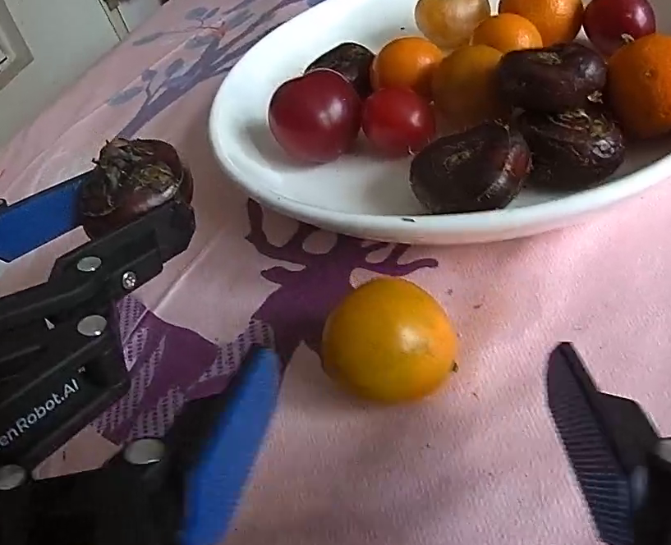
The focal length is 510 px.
Is the point at [214, 240] in excess of 10 cm from the lens? Yep.
From the camera, how far is the lone orange at [389, 341]? Tell me briefly. Roughly 13.2 cm from the viewpoint.
Depth of the point at [18, 272] from the viewer? Answer in a sentence. I'd say 27.7 cm.
If I'm looking through this camera, how far away is the point at [151, 414]? Answer in a sentence. Its depth is about 17.9 cm.
